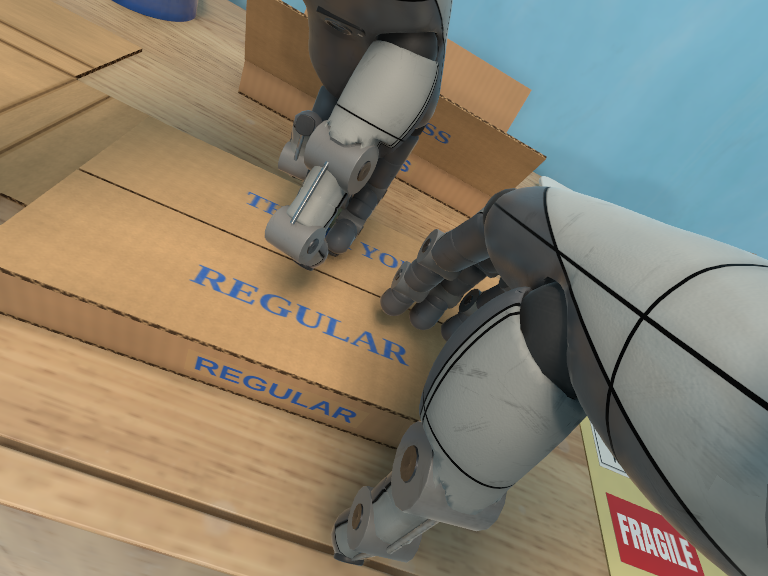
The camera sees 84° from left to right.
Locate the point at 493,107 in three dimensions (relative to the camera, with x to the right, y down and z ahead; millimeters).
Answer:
(131, -216, 507)

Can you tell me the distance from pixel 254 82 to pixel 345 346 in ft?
0.974

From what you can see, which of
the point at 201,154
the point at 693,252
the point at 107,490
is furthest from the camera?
the point at 201,154

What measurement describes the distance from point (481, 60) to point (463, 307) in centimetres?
39.2

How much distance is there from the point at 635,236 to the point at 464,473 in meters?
0.060

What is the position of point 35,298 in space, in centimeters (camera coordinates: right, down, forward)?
(-14.8, 0.4, 17.9)

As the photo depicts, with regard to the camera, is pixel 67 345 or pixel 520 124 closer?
pixel 67 345

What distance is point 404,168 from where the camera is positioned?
1.368 feet

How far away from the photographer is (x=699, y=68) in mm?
503

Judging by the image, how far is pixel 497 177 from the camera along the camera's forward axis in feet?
1.291

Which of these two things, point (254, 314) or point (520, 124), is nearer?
point (254, 314)

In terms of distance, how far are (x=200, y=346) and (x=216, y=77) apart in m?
0.319

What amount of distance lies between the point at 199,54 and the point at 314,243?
353 millimetres

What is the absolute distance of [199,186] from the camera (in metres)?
0.246

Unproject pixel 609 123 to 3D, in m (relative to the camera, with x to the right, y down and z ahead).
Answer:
(0.298, -0.217, 0.559)

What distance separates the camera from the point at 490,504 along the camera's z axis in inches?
3.95

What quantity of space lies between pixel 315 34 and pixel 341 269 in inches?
4.76

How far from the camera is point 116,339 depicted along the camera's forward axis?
0.193 m

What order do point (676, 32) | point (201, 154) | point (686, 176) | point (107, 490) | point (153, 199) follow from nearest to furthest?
point (107, 490)
point (153, 199)
point (201, 154)
point (676, 32)
point (686, 176)

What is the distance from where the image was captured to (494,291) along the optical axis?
0.200 metres

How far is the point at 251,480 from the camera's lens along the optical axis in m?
0.191

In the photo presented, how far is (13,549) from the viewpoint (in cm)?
20.6

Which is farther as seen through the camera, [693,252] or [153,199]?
[153,199]
